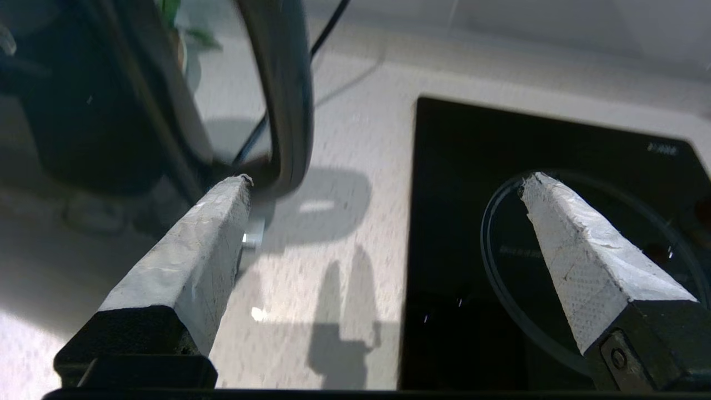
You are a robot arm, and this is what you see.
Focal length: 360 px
depth check: the spot at <196, 85> vs the spot at <376, 271>, which is farther
Reply in plain English.

Of the spot at <196, 85> and the spot at <376, 271>, the more distant from the viewpoint is the spot at <196, 85>.

distance from camera to the spot at <418, 204>? Reply in plain English.

The depth of the spot at <418, 204> is 32 cm.

closest to cam between the spot at <241, 48> and the spot at <412, 246>? Reply in plain English.

Of the spot at <412, 246> and the spot at <241, 48>, the one nearer the lens is the spot at <412, 246>.

When you look at this photo, can you tell me which of the two, the spot at <523, 336> or the spot at <357, 59>, is positioned farther away from the camera that took it? Reply in plain English.

From the camera's viewpoint, the farther of the spot at <523, 336> and the spot at <357, 59> is the spot at <357, 59>.

Distance of the spot at <357, 59> relative to the spot at <241, 48>? Reply in plain English.

The actual distance between the spot at <241, 48> and the spot at <357, 59> is close to 14 cm.

